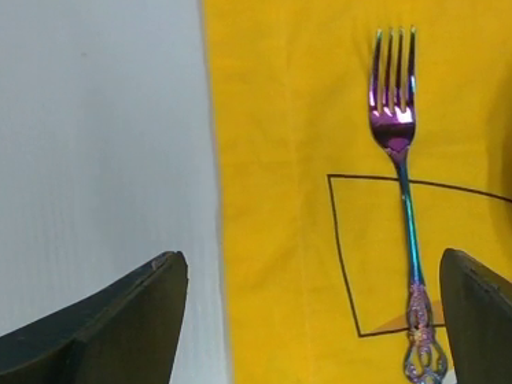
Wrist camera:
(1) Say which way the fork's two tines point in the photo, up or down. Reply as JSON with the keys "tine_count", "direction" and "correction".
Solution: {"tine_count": 4, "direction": "up", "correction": "The fork has four tines, not two."}
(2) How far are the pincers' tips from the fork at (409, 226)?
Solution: Approx. 159 mm.
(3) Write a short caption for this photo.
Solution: Shiny fork on a yellow cloth
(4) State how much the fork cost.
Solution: Can't tell from the photo.
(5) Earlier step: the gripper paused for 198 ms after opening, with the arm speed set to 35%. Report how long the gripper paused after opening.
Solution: The gripper paused for 198 ms after opening.
